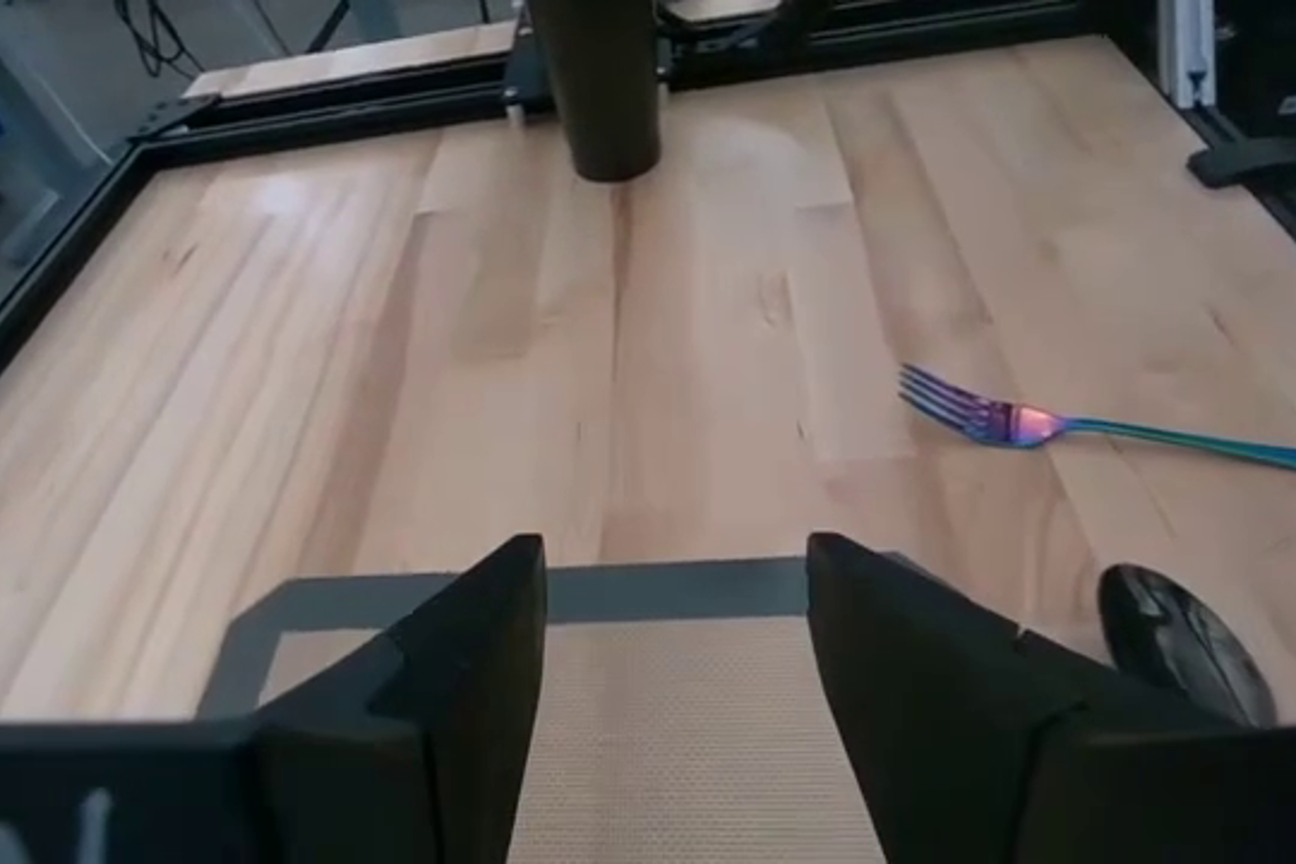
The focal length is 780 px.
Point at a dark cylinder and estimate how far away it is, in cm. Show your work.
Pixel: (596, 37)
Endpoints: (553, 91), (656, 88)
Size in pixels = √((656 - 553)² + (91 - 88)²) = 103 px
Physical size ≈ 6.3 cm
Depth = focal length × physical size / size in pixels = 780 × 6.3 / 103 = 47.7 cm
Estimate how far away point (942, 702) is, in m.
0.071
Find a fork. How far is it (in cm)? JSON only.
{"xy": [1006, 423], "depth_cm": 33.0}
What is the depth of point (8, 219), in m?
2.544
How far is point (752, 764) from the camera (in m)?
0.260
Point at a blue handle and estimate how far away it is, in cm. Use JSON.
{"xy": [1285, 457], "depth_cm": 30.0}
